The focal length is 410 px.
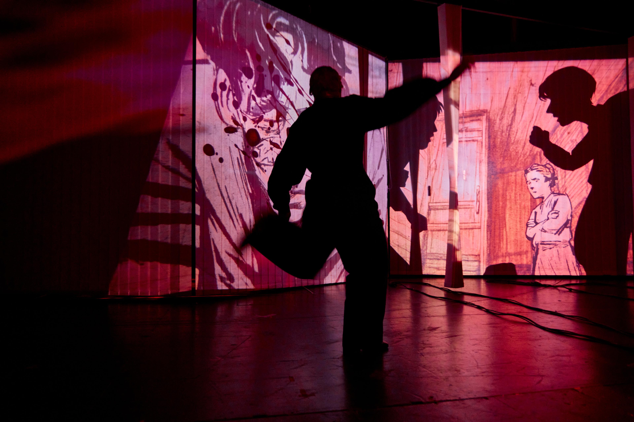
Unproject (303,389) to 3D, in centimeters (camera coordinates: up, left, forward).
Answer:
(-60, 4, 138)

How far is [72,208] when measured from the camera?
132 inches

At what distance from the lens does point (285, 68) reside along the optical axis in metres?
3.98

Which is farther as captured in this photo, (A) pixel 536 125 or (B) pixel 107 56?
(A) pixel 536 125

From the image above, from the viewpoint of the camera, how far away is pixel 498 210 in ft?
15.7

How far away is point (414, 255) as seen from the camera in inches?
192

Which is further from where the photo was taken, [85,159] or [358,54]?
[358,54]

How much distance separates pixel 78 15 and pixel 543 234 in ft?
16.9

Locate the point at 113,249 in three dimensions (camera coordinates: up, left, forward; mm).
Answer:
(-313, 1673, 3359)

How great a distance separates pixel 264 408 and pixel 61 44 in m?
3.48

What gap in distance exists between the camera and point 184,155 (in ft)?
11.4

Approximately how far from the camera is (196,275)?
348cm

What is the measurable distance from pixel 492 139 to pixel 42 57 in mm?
4546

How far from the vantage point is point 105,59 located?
341cm

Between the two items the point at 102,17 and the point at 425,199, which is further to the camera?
the point at 425,199

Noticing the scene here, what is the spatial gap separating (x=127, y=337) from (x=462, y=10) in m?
4.43

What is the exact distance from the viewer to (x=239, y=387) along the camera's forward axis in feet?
4.62

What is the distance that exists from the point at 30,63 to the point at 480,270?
4883mm

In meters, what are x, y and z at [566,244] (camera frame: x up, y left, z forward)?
(-0.39, -2.89, 4.74)

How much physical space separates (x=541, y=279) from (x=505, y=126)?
182cm

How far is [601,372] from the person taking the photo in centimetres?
152
